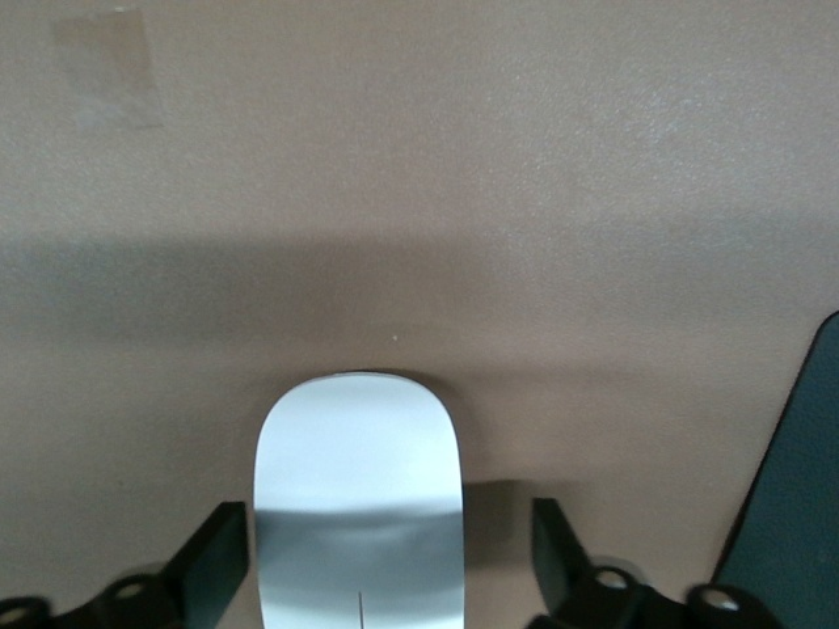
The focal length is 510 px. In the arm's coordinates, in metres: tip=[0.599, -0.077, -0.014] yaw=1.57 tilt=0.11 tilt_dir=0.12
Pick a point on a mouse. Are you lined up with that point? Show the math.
Mouse: at (358, 505)
Spot straight below the gripper: (391, 512)
Gap right in the image ≈ -0.008 m
Gap up in the image ≈ 0.016 m
Image right, in the arm's axes = (cos(yaw), sin(yaw)) = (cos(1.57), sin(1.57)) = (0.001, 1.000)
Image up, in the arm's axes = (-sin(yaw), cos(yaw)) = (-1.000, 0.001)
Move = gap right × image right + gap up × image up = -0.008 × (0.001, 1.000) + 0.016 × (-1.000, 0.001) = (-0.016, -0.008) m
Goal = tip + move = (0.599, -0.077) + (-0.016, -0.008) = (0.583, -0.085) m
Distance to move = √((-0.016)² + (-0.008)²) = 0.018 m
Lined up (within 0.02 m)? 0.018 < 0.02, so yes
